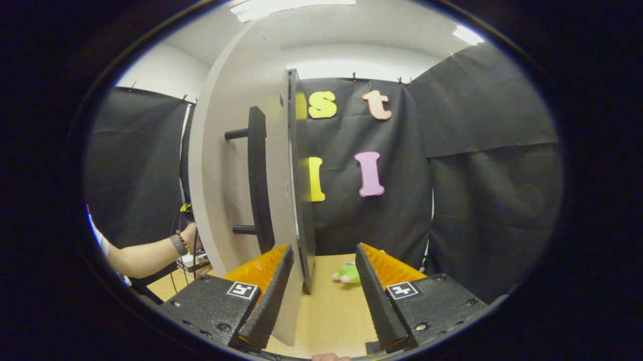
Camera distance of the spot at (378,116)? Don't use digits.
Seventy-six centimetres.

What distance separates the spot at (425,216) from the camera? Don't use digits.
Eighty-one centimetres.

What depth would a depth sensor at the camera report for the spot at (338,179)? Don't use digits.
Seventy-seven centimetres.

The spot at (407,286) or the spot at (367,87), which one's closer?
The spot at (407,286).

